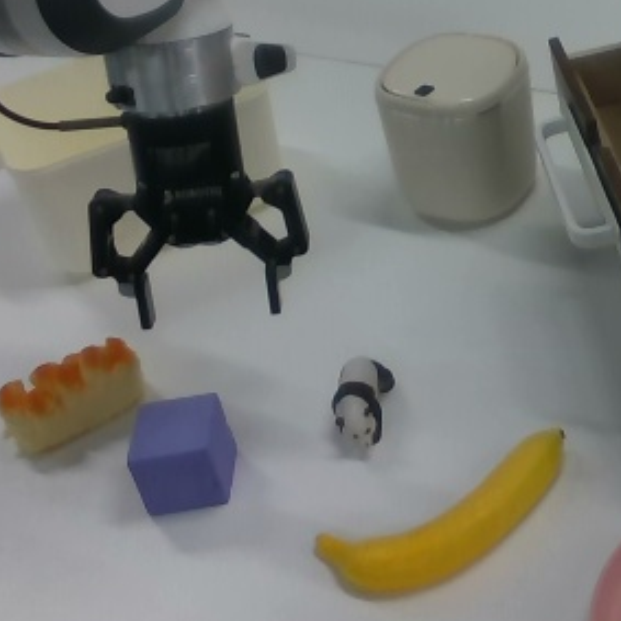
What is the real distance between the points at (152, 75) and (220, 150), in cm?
7.3
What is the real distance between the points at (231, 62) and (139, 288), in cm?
18.1
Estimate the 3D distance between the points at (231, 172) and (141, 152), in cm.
6.2
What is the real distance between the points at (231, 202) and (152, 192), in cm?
5.5
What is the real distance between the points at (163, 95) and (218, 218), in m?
0.103
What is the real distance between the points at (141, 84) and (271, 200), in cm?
12.7
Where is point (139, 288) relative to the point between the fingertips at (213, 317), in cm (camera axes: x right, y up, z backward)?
-4.8, 2.3, 2.4
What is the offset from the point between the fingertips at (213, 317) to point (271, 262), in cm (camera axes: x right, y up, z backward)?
4.6, 4.2, 2.2
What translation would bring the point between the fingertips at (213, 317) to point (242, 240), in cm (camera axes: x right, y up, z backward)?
2.8, 5.9, 3.4
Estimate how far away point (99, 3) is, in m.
0.785
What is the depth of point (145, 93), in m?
0.883
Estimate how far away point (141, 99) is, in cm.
88.5
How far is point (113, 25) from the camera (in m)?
0.796
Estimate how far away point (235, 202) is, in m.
0.945
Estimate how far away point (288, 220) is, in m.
0.951
